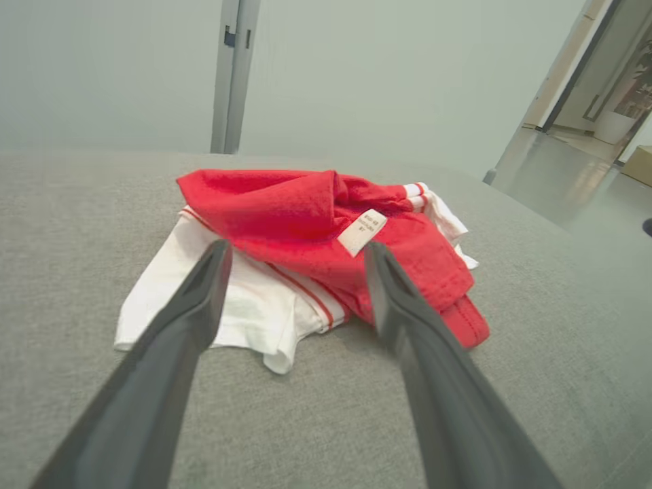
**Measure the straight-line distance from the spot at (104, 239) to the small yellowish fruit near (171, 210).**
There isn't a small yellowish fruit in this view.

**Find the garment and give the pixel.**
(302, 223)

